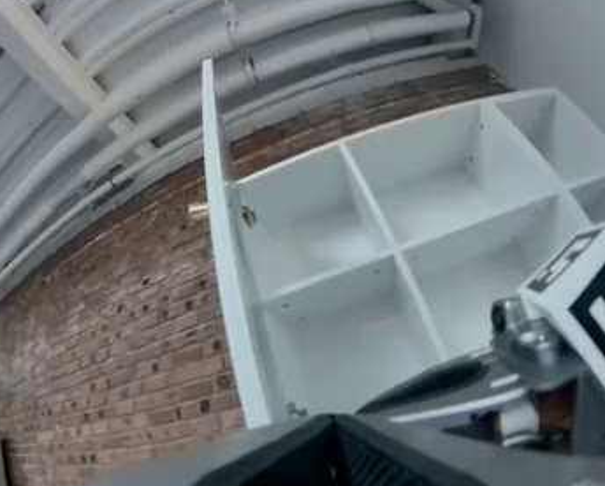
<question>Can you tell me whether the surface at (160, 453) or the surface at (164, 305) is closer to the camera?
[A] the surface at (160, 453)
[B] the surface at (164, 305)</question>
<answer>A</answer>
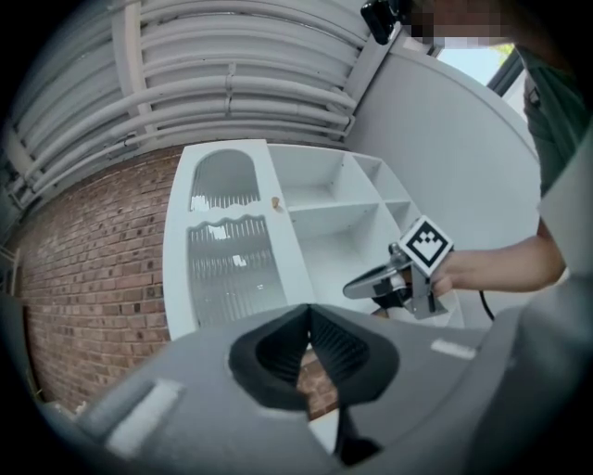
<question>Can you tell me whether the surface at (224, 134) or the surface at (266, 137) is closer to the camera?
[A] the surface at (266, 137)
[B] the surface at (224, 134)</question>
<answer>B</answer>
